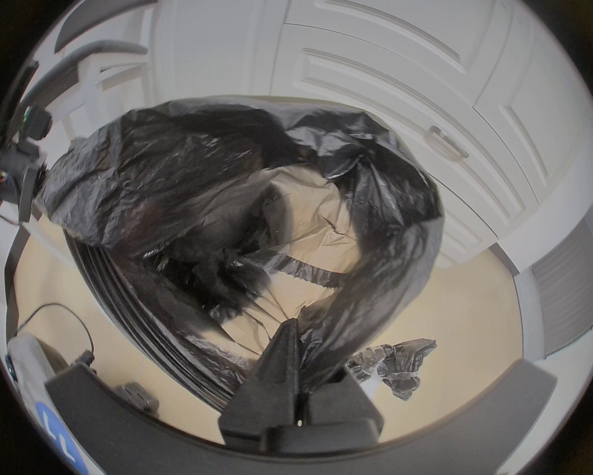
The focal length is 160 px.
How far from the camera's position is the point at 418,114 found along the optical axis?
21.4 cm

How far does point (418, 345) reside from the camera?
0.582ft

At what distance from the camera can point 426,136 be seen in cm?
23.8

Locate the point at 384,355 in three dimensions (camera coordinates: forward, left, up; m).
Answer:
(0.204, -0.145, -0.193)

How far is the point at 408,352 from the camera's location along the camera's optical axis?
180 millimetres

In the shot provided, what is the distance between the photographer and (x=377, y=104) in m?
0.23

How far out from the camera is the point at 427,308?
1.332 feet

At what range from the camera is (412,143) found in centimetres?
26.4

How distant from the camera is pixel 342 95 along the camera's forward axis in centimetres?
24.6

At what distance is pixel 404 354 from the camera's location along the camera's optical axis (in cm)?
18.2

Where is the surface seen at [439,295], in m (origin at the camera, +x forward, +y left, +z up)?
(0.444, -0.528, -0.214)

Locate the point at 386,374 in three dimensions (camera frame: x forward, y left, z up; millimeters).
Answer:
(180, -141, -213)
